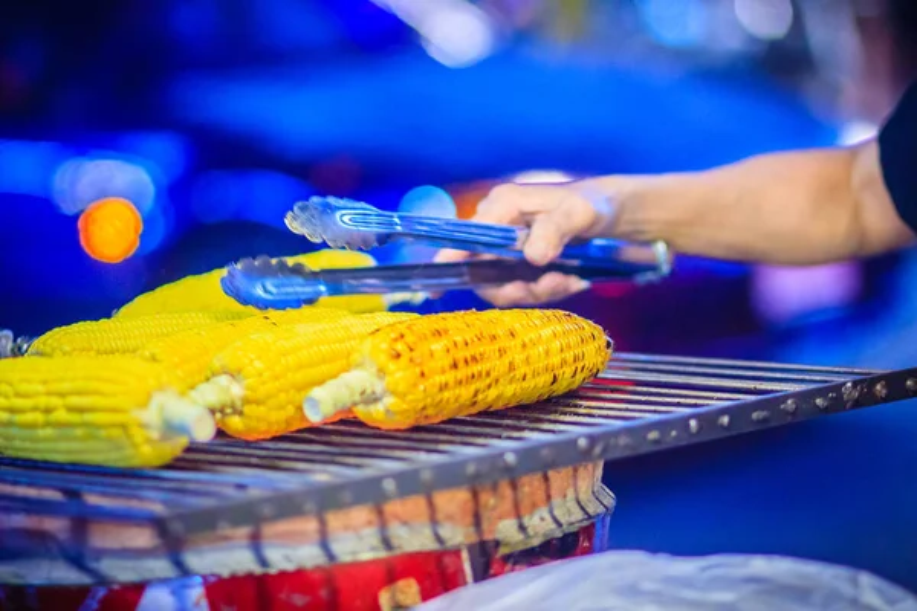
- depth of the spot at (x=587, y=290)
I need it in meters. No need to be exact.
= 1.03
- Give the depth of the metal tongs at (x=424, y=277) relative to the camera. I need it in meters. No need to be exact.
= 0.97
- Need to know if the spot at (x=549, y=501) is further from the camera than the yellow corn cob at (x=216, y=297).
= No
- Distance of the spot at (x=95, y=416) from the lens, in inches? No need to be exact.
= 30
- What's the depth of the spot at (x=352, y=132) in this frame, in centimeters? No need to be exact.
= 100
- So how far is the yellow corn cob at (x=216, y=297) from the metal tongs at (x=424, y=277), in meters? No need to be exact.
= 0.13
